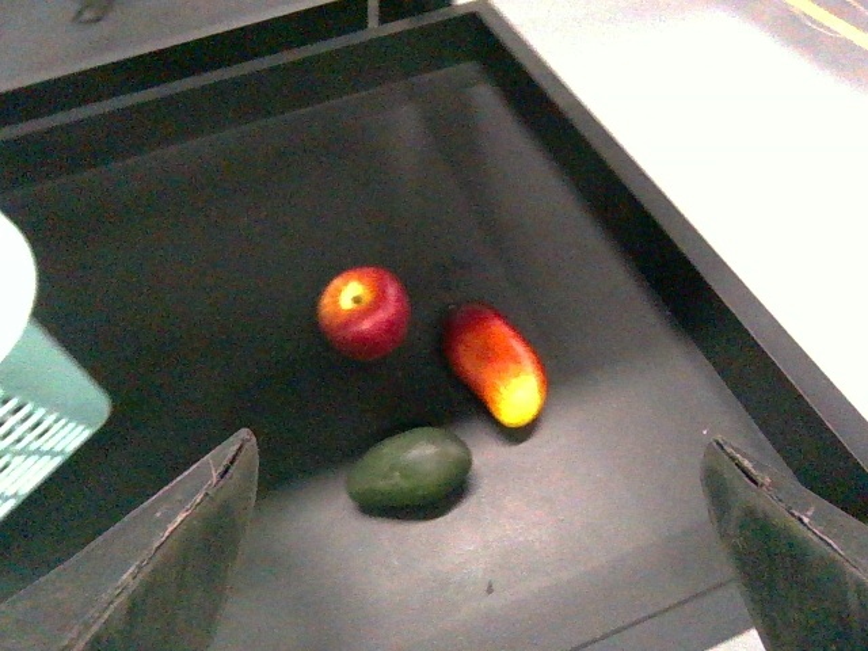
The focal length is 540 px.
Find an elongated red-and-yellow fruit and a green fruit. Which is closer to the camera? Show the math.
Elongated red-and-yellow fruit: at (495, 364), depth ≈ 43.4 cm
Green fruit: at (410, 468), depth ≈ 38.0 cm
Comparison: 38.0 < 43.4
Answer: green fruit
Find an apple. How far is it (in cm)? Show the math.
Pixel: (362, 312)
Opposite edges: (364, 266), (364, 360)
Apparent size = 360 - 266 = 94 px
Real size ≈ 8.3 cm
Distance = focal length · real size / apparent size = 540 · 8.3 / 94 = 47.7 cm
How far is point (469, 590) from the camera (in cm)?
37.3
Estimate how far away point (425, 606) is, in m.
0.37
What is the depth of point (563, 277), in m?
0.54
